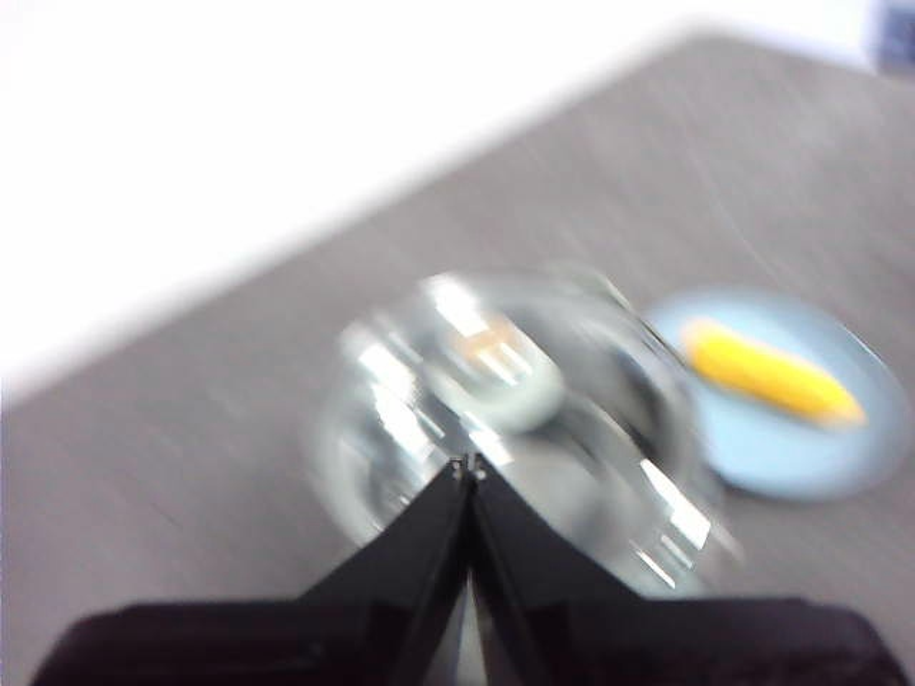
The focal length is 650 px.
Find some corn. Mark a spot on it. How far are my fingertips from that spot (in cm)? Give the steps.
Where the fingertips would meet: pixel (473, 499), depth ≈ 12.3 cm
Corn: pixel (745, 365), depth ≈ 52.9 cm
Ahead = object depth - fingertip depth = 52.9 - 12.3 = 40.6 cm
Right of the fingertips ≈ 22.4 cm
Down from the fingertips ≈ -1.2 cm
Total distance = √(ahead² + right² + down²) = √(40.6² + 22.4² + (-1.2)²) = 46.4 cm
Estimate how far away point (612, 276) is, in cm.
68.9
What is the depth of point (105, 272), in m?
0.725
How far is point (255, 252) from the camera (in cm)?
82.1
